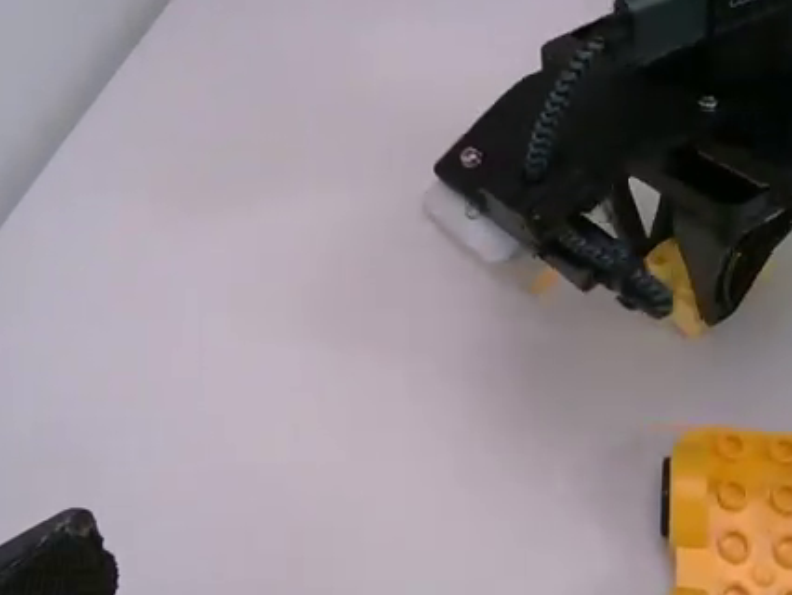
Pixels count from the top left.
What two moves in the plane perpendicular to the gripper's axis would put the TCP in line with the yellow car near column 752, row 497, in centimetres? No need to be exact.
right 10 centimeters, down 9 centimeters

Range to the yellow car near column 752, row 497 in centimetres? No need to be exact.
23 centimeters

